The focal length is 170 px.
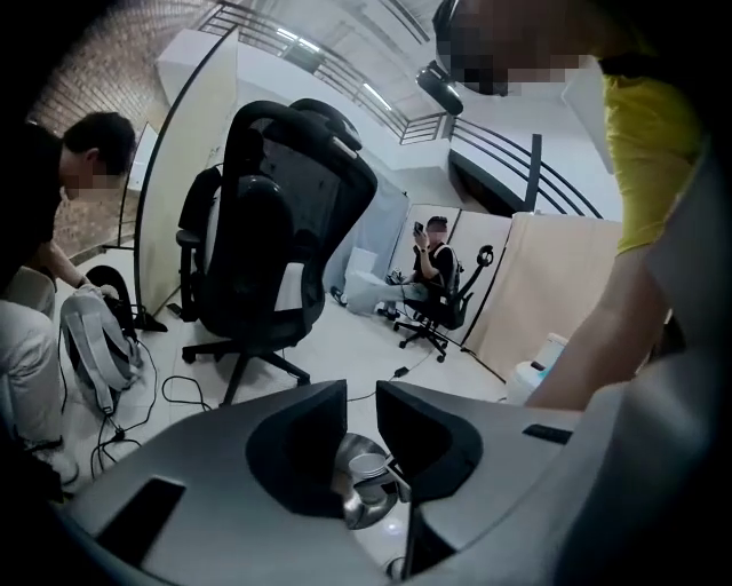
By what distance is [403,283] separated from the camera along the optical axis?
5.328 feet

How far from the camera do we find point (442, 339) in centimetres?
175.7

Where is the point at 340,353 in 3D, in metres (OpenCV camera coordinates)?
(-0.181, 0.423, 1.180)

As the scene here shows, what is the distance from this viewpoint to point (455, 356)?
1.67 meters

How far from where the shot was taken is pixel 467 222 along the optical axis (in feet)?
6.84

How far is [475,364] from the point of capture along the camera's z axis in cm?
160.3

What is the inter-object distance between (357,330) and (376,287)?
18.76 inches

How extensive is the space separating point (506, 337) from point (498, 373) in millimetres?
400

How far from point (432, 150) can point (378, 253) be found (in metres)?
2.10

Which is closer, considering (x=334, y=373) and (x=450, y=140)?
(x=334, y=373)

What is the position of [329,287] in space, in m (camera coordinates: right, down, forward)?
(-0.461, -0.070, 2.188)

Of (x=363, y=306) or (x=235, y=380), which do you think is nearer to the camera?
(x=235, y=380)

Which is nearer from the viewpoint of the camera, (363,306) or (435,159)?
(363,306)

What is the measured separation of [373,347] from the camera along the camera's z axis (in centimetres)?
140.5

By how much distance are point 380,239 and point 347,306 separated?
1.12 metres

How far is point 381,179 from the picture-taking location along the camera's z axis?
2066 mm

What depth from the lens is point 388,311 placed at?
85.06 inches
